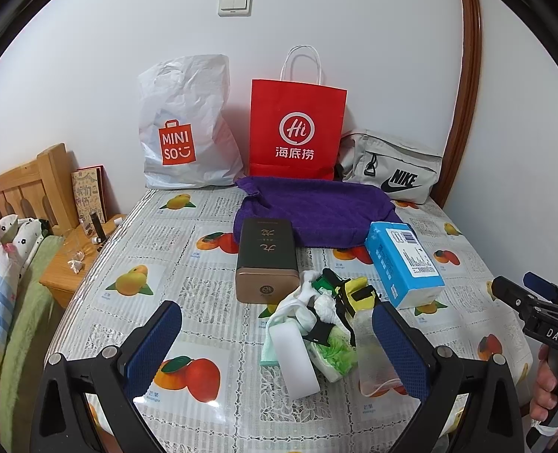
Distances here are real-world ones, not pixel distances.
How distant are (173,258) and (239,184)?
23.3cm

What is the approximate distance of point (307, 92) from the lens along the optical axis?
1.536 ft

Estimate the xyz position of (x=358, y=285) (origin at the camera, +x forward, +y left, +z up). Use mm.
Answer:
(270, -101, -73)

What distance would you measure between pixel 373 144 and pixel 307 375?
572mm

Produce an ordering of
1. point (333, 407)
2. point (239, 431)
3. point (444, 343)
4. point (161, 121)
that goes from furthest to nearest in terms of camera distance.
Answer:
point (161, 121) → point (444, 343) → point (333, 407) → point (239, 431)

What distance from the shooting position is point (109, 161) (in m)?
0.623

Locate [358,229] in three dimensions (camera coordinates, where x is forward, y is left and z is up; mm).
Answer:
(406, -147, -5)

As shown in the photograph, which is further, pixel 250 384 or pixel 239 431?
pixel 250 384

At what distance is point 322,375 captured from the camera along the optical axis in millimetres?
226

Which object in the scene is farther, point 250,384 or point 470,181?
point 470,181

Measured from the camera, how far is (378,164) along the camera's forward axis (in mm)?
569

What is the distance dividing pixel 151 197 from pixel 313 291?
45.7 centimetres

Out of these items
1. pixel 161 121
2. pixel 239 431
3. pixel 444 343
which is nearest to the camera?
pixel 239 431

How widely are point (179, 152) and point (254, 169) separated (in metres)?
0.207

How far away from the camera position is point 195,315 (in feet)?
0.897

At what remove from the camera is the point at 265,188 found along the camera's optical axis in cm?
54.7

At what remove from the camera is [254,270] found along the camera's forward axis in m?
0.274

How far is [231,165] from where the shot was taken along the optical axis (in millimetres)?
545

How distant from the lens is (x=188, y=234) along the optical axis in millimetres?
407

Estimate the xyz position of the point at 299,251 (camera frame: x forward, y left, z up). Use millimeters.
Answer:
(400, -35, -44)

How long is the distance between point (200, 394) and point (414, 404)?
262 millimetres

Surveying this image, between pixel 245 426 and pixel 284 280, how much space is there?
7.19 inches

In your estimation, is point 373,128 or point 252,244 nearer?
point 252,244
